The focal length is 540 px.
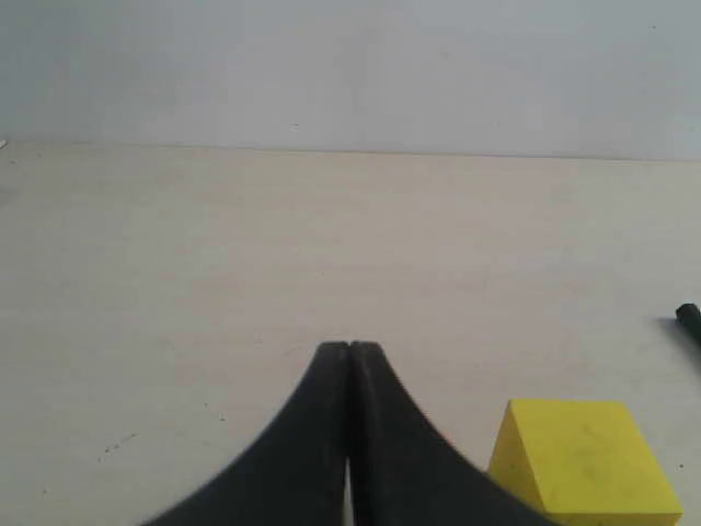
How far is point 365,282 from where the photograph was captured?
1.490 feet

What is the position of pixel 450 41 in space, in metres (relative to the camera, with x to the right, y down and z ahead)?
(0.115, -0.222, 0.608)

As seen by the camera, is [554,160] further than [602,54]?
Yes

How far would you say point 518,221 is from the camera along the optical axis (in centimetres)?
55.0

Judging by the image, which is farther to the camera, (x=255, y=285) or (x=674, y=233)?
(x=674, y=233)

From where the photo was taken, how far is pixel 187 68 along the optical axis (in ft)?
2.05

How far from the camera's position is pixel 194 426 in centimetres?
32.6

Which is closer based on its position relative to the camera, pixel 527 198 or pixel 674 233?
pixel 674 233

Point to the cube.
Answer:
[581,458]

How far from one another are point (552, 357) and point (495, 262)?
120mm

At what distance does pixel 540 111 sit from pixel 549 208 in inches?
5.90

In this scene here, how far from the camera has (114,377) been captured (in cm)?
35.8

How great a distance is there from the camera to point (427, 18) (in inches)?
23.34

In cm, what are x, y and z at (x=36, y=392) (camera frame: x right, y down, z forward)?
(-19.8, 9.8, 34.6)

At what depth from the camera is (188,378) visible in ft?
1.18

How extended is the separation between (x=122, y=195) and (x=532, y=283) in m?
0.42

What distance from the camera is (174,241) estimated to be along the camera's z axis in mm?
498

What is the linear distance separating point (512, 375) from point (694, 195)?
39.5 cm
